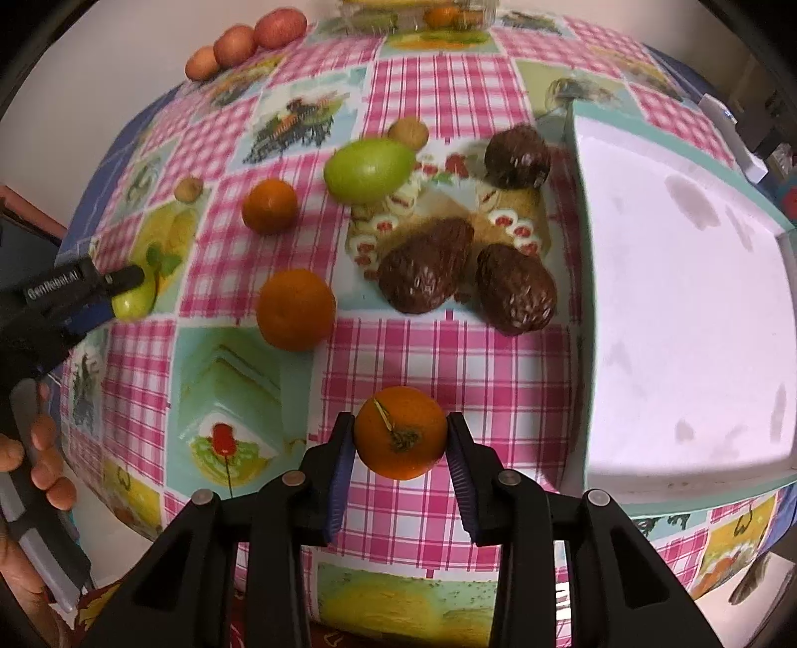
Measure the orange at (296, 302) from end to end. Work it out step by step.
Actual size ≈ 3.7 cm
Edges: (296, 269), (296, 351)
Apparent size = 351 − 269 = 82 px
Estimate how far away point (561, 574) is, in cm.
10.2
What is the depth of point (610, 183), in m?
0.135
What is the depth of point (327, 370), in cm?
14.7
